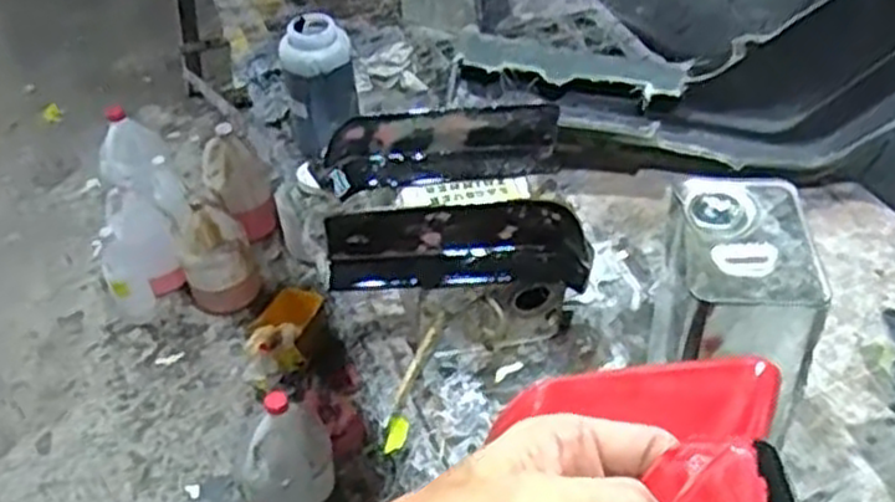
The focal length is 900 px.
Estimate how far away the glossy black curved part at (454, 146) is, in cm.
101.6
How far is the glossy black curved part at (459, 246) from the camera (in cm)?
90.5
